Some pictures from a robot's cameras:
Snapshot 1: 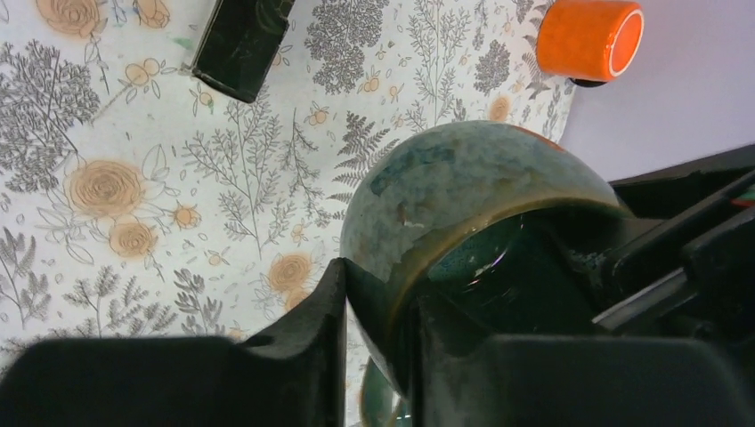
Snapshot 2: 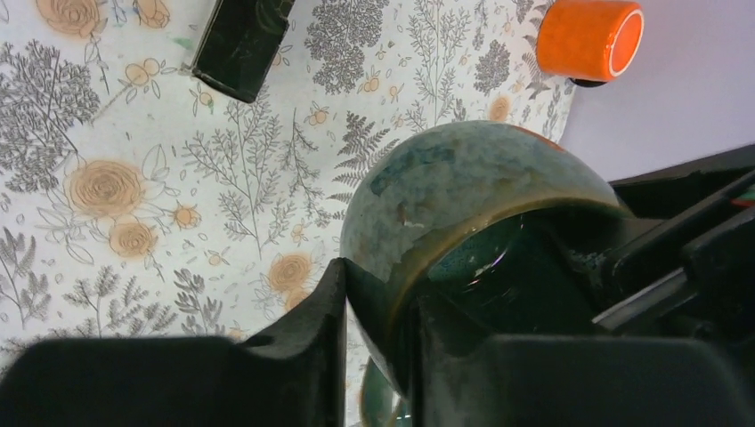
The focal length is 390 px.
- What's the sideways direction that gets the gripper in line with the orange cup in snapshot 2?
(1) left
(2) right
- 2
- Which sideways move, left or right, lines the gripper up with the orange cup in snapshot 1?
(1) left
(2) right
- 2
